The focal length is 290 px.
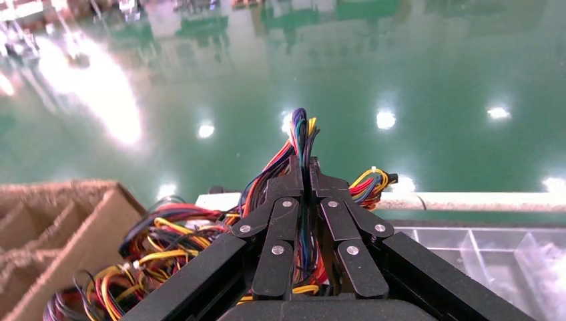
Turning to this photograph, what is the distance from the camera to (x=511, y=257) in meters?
0.426

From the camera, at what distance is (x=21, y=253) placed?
0.353 m

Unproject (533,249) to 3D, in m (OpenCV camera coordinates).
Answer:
(0.348, 0.120, 0.404)

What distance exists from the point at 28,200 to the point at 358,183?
0.493m

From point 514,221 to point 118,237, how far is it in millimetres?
571

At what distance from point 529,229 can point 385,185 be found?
22.8cm

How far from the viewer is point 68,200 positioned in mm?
428

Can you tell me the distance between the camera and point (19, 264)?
351 mm

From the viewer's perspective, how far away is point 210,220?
1.181ft

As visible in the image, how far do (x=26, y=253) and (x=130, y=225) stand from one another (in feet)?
0.379

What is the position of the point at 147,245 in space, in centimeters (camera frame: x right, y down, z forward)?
(-17.9, 10.7, 37.7)

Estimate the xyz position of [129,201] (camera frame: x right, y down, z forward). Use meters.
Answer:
(-0.226, 0.055, 0.422)

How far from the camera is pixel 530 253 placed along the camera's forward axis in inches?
16.01

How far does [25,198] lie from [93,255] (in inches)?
7.69

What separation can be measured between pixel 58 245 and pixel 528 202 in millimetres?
657

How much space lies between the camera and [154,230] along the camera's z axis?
33.0 centimetres

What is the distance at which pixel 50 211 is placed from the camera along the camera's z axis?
44.4 centimetres

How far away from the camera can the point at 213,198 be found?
0.399 metres
